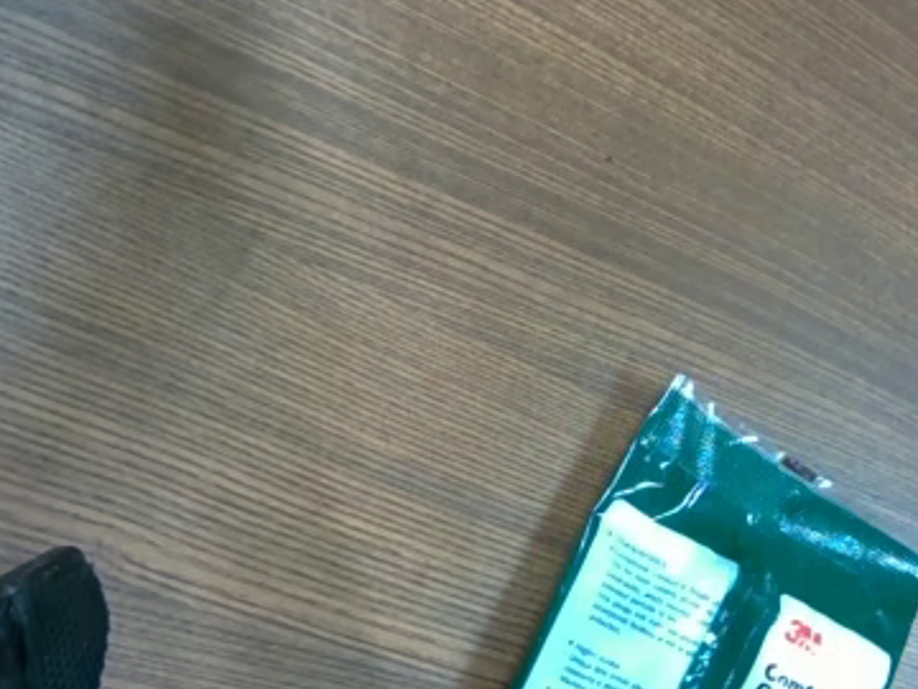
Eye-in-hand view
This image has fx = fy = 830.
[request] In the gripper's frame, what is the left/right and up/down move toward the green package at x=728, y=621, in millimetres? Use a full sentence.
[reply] The in-plane displacement from the gripper axis to the green package at x=728, y=621 amounts to 65 mm to the right and 144 mm down.
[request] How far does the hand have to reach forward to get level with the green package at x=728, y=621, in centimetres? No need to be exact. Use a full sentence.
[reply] To be level with the green package at x=728, y=621, the gripper must still advance 13 cm.
